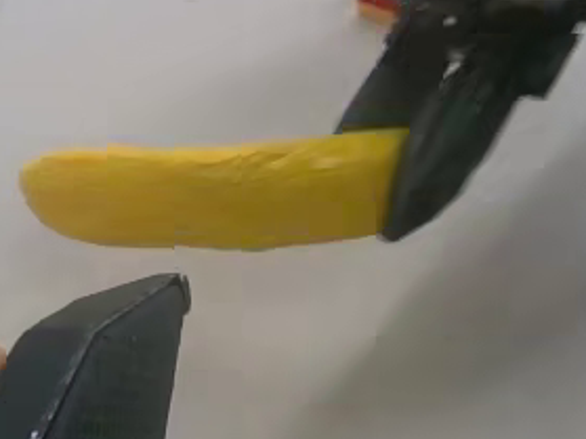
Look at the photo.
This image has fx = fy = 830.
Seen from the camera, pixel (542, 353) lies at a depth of 0.279 meters.
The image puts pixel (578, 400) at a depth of 0.266 meters.
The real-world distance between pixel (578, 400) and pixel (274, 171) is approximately 0.130 meters.
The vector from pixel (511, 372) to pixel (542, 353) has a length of 0.014 meters.
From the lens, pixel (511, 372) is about 0.276 meters away.
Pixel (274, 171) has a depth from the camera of 0.226 meters.
